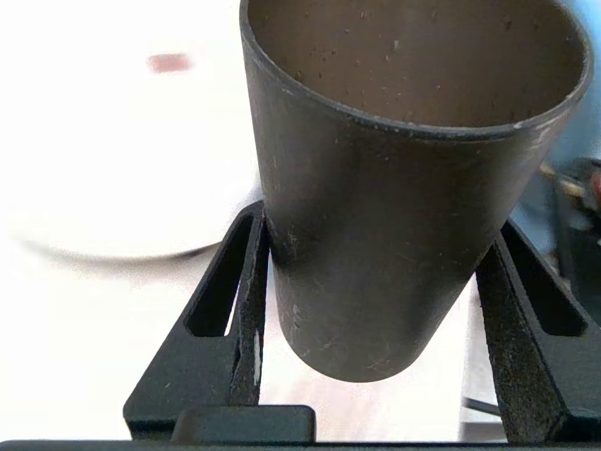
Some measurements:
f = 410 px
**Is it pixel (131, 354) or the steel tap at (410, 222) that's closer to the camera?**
I don't see the steel tap anywhere in the frame.

